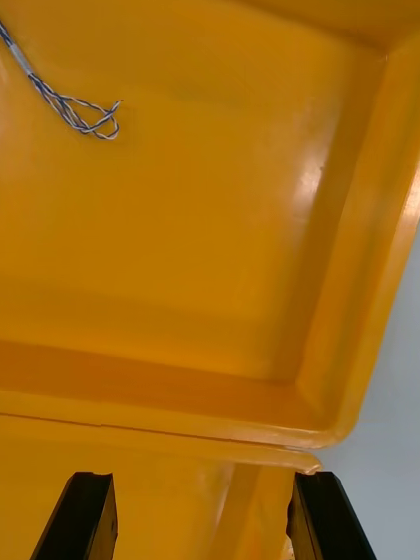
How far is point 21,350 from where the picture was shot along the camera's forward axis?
0.934 ft

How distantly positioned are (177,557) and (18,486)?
0.16 m

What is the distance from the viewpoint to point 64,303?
290 millimetres

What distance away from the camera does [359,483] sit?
1.220 ft

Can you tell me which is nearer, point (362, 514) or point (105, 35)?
point (105, 35)

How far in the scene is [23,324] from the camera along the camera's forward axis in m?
0.29

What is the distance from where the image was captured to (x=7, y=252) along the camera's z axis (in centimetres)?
27.7

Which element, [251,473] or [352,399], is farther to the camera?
[251,473]

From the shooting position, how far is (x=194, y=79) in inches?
10.87

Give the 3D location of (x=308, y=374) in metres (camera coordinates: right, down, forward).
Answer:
(0.081, 0.078, 0.322)

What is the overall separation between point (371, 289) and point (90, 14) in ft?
0.85

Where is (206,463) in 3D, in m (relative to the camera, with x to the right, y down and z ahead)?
(-0.003, 0.160, 0.337)

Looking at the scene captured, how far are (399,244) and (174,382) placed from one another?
18.4 cm

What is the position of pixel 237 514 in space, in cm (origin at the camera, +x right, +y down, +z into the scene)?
(2.5, 21.5, 35.3)

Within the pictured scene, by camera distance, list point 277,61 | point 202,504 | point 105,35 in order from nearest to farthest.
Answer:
point 105,35 → point 277,61 → point 202,504

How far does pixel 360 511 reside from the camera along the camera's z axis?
1.241ft

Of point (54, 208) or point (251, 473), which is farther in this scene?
point (251, 473)

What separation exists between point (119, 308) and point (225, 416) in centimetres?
11.1

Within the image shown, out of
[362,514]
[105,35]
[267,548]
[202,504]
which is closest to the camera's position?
[105,35]

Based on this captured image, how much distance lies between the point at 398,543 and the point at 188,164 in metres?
0.42

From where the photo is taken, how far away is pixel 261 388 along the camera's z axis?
31.9 centimetres

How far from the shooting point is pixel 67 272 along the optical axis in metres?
0.29

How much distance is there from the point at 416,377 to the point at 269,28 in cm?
31.4
